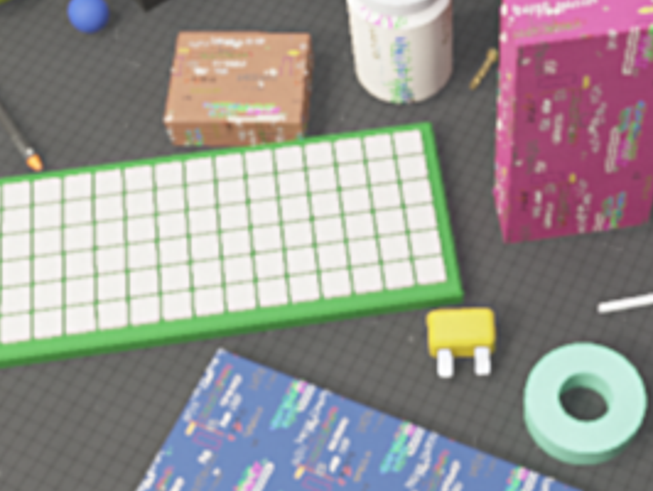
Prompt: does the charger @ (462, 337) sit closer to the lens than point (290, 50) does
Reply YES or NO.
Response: YES.

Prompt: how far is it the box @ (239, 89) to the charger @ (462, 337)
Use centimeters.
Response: Close to 22.8 cm.

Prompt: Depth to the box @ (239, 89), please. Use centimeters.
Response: I'd say 79.7 cm.

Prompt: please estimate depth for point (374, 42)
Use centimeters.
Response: Somewhere near 76.5 cm.

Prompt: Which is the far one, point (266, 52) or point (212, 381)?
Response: It's point (266, 52).

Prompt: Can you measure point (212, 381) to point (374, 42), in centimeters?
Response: Roughly 23.5 cm in a straight line.

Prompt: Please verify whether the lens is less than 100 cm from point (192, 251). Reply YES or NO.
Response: YES.

